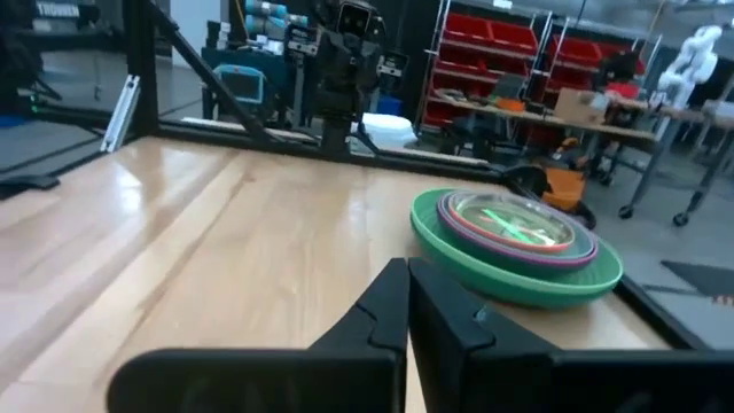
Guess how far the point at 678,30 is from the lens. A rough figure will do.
3899 mm
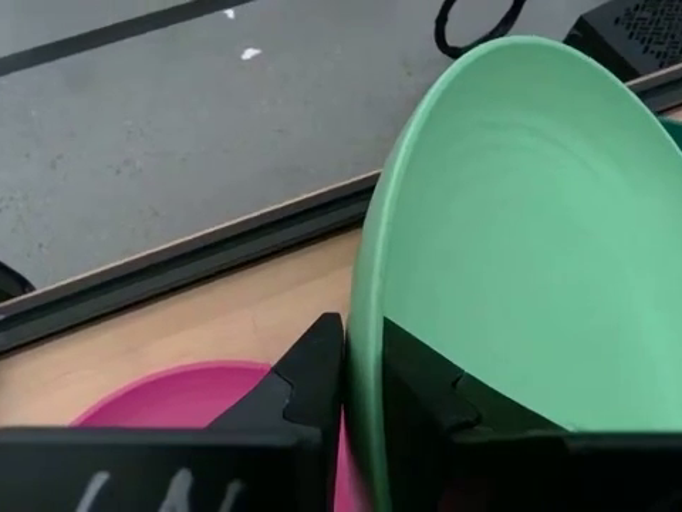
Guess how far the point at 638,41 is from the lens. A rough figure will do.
674 mm
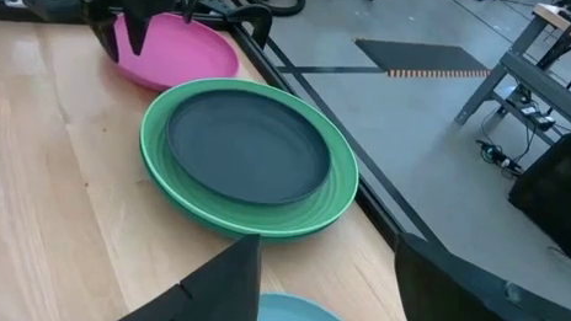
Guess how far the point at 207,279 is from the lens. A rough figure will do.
75 mm
